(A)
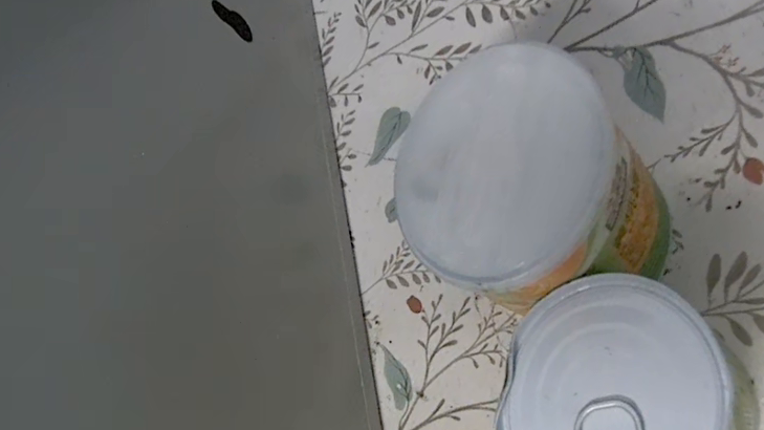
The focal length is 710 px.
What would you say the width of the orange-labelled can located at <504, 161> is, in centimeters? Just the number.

7.4

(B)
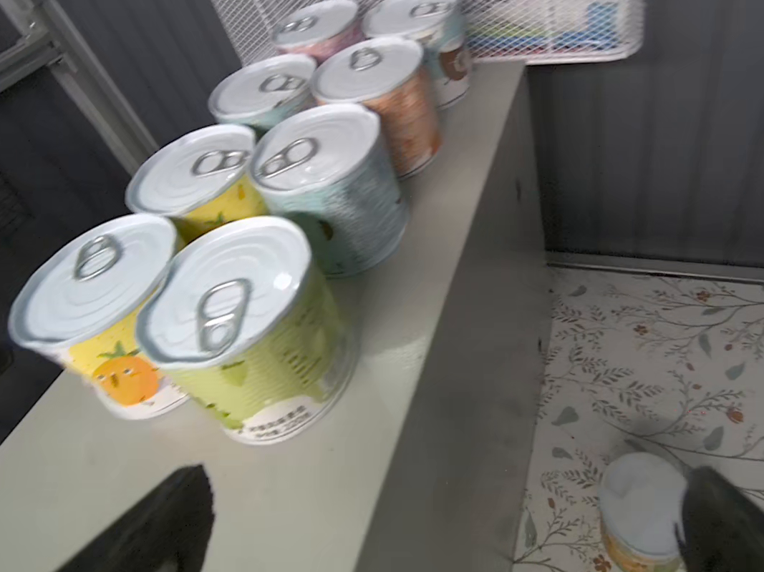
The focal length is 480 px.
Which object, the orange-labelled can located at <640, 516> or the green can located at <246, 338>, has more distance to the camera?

orange-labelled can

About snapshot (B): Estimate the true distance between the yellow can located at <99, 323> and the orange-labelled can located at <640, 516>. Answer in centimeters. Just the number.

40.7

